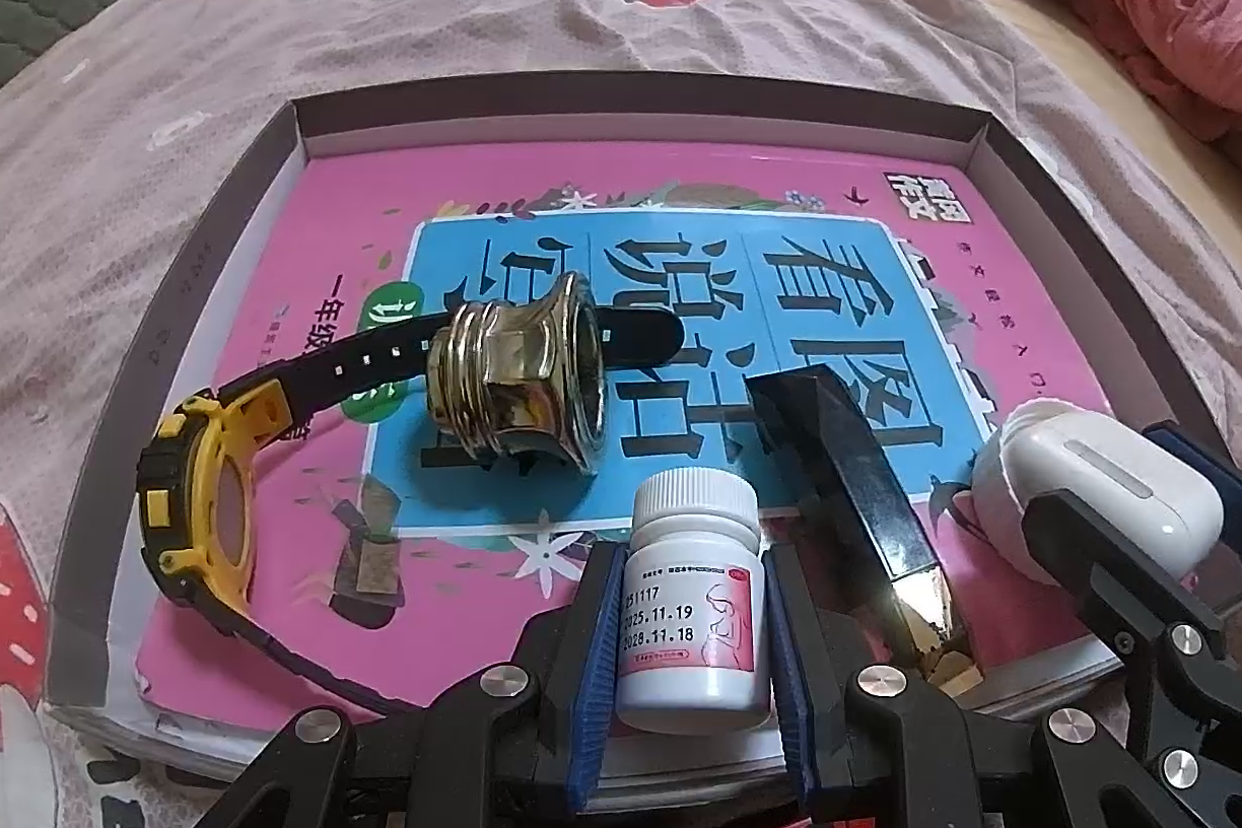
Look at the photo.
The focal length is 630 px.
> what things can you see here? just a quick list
watch, shiny gold fitting, pill bottle, black and gold bar, white rounded case, pink book, shallow box
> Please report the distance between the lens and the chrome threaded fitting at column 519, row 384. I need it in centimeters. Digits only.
11.5
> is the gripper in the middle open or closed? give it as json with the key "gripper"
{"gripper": "open"}
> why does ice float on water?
ice is less dense than liquid water because water expands as it freezes.
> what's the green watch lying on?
the watch is yellow and black, and it's on a pink book
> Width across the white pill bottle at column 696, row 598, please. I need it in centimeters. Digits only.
2.4
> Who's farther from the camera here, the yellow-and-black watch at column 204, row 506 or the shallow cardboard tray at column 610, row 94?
shallow cardboard tray
